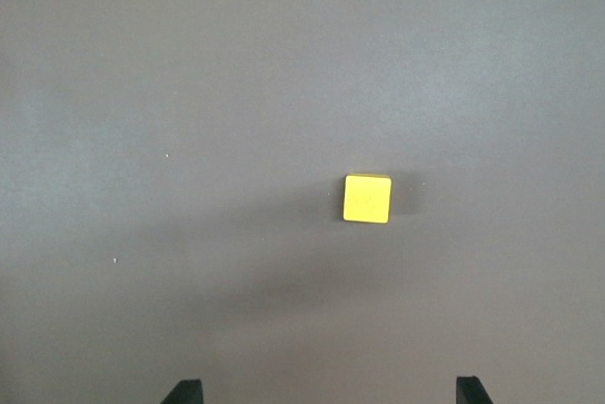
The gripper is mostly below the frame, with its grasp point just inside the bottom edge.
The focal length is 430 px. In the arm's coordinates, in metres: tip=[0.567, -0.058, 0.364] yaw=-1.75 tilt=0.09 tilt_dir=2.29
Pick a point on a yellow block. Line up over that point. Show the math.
Yellow block: pixel (367, 199)
Where the gripper would land: (363, 221)
Offset right in the picture: about 0.007 m
Offset up in the picture: about 0.031 m
Picture right, in the arm's axes = (cos(yaw), sin(yaw)) = (cos(-1.75), sin(-1.75)) = (-0.178, -0.984)
Picture up, in the arm's axes = (-sin(yaw), cos(yaw)) = (0.984, -0.178)
Move = offset right * picture right + offset up * picture up = 0.007 * (-0.178, -0.984) + 0.031 * (0.984, -0.178) = (0.029, -0.012) m
New position = tip + move = (0.567, -0.058) + (0.029, -0.012) = (0.596, -0.070) m
Distance to move = sqrt(0.029^2 + (-0.012)^2) = 0.031 m
Lined up already (within 0.02 m)? 0.031 >= 0.02, so no
